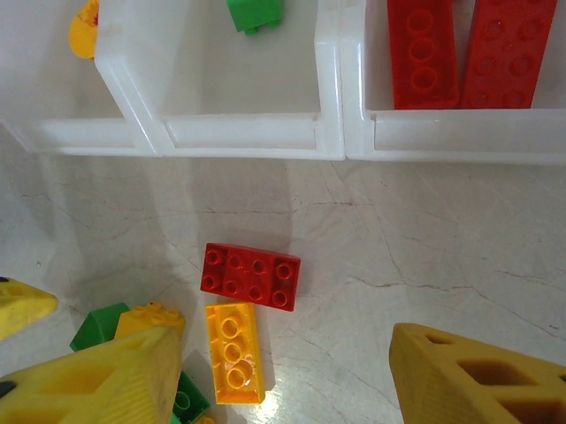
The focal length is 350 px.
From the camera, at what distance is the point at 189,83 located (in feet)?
0.770

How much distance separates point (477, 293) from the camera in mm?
193

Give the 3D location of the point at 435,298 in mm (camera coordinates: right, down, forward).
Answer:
(91, 49, 200)

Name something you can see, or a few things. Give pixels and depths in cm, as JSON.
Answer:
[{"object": "red brick", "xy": [249, 276], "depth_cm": 21.5}]

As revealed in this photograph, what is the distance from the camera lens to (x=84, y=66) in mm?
289

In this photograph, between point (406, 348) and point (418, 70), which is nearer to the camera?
point (406, 348)

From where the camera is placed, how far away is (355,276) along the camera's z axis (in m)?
0.214

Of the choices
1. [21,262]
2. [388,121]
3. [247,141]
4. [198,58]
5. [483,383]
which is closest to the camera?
[483,383]

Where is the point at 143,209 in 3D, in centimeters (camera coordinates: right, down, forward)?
(-10.4, -0.3, 26.6)

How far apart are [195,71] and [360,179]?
0.135m

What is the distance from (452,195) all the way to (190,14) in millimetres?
203

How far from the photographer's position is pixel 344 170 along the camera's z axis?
22.0 centimetres

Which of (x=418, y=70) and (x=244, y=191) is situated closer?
(x=418, y=70)

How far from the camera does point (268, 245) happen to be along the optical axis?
233 mm

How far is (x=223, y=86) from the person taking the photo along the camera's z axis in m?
0.245

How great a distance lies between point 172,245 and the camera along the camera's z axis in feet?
0.841

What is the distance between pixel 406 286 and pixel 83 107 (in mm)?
285

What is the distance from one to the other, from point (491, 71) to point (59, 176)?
1.050ft
